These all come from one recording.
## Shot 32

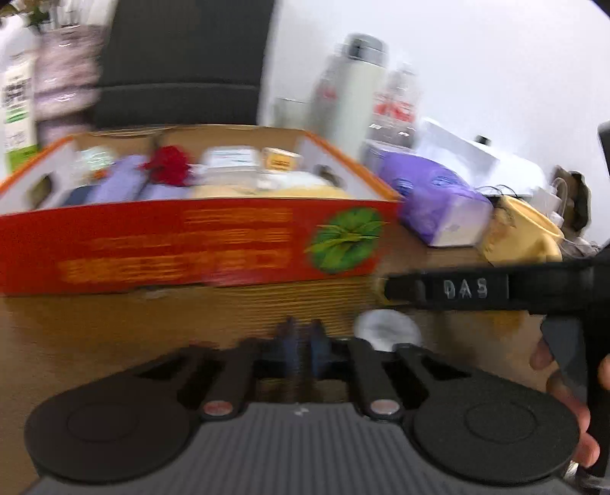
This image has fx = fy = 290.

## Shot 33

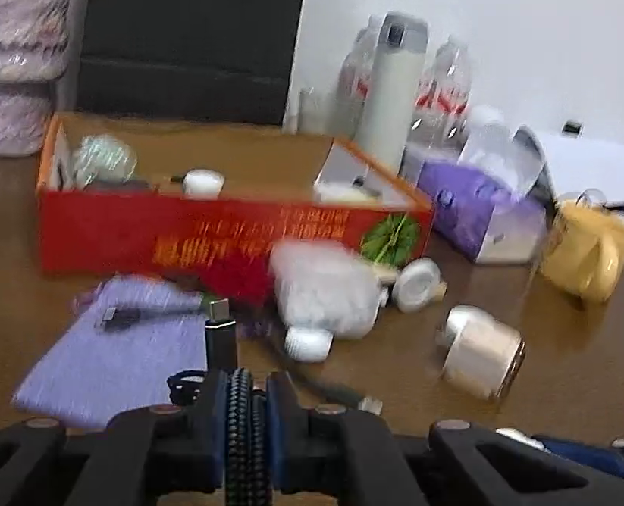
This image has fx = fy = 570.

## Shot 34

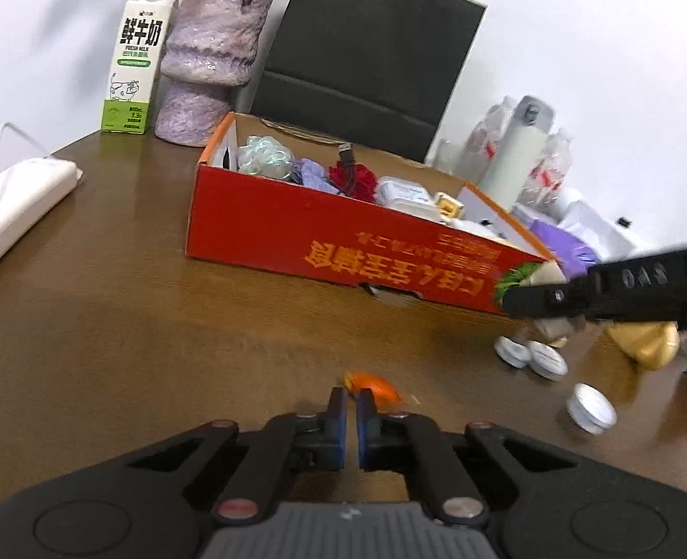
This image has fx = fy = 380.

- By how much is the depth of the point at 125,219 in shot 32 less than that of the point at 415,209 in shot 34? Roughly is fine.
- 28 cm
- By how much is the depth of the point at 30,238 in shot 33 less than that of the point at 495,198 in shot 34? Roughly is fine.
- 12 cm
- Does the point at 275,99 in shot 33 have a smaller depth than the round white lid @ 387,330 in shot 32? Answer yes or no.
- No
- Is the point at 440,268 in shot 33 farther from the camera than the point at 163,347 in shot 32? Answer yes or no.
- Yes
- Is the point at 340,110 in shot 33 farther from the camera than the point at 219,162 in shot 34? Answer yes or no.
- Yes
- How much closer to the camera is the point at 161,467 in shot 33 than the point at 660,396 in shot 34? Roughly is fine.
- 25 cm
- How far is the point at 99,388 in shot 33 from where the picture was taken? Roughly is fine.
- 30 cm
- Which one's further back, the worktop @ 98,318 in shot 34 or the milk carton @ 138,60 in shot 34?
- The milk carton
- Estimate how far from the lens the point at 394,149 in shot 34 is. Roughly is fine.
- 52 cm
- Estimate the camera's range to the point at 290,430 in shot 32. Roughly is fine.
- 5 cm
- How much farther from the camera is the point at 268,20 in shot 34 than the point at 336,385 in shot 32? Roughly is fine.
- 33 cm
